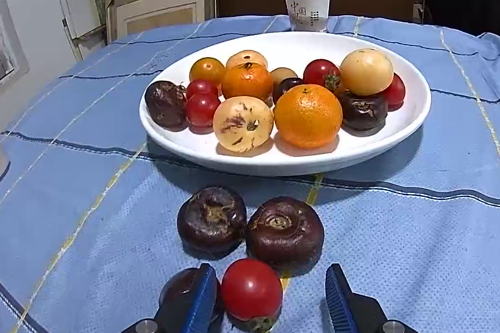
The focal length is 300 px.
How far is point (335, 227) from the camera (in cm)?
17.3
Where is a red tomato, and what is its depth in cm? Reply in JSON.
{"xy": [252, 291], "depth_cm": 12.3}
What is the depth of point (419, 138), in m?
0.224
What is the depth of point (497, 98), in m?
0.264
